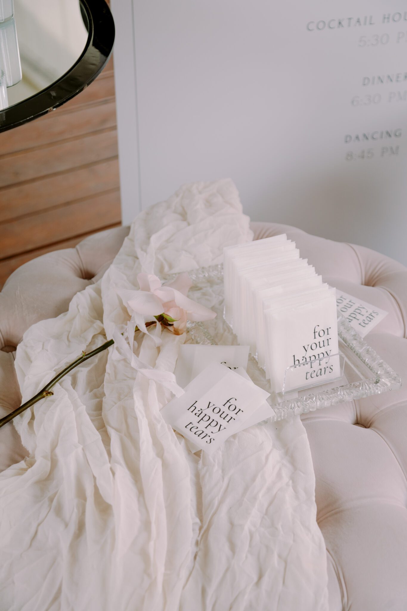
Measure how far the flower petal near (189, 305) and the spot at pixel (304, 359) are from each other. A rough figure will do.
13 cm
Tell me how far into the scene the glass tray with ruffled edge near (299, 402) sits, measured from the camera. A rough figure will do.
79 cm
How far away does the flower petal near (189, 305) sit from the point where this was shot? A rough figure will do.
84 cm
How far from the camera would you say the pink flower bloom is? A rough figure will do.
84 cm
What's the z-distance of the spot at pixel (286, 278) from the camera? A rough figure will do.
82 cm
